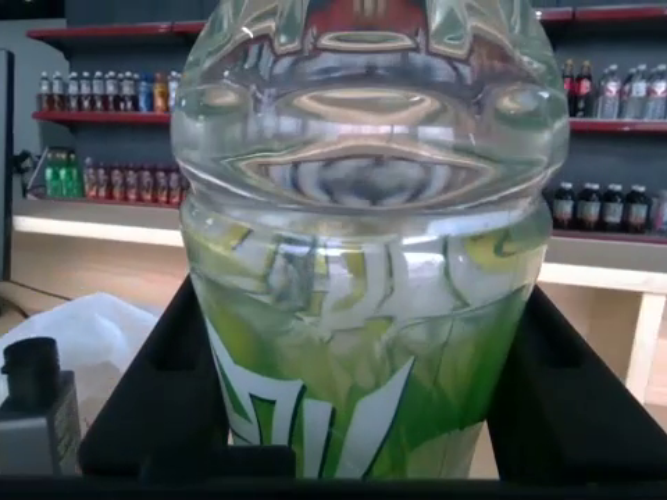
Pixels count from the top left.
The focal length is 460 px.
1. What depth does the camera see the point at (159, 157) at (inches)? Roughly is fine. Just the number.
80
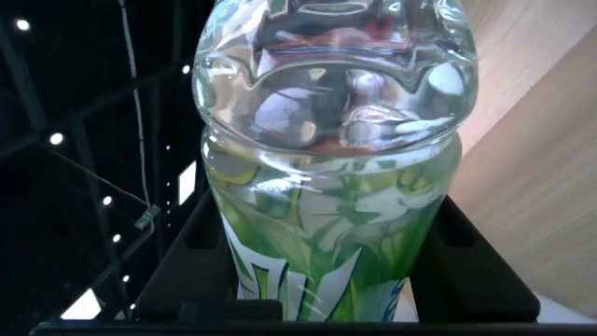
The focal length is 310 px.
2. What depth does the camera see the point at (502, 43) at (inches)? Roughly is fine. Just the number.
13
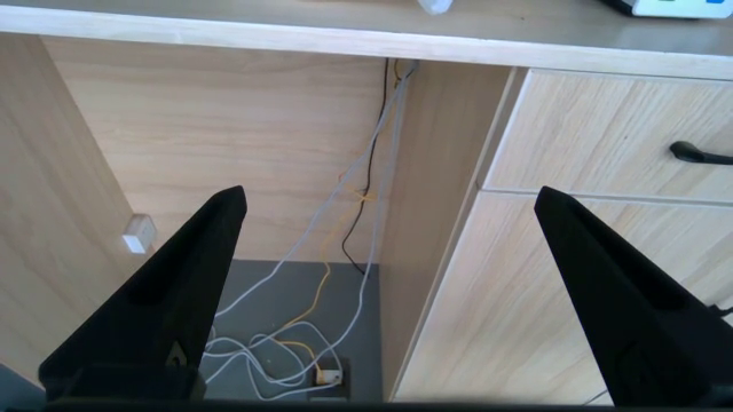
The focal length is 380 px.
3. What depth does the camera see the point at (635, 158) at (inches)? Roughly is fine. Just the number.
12
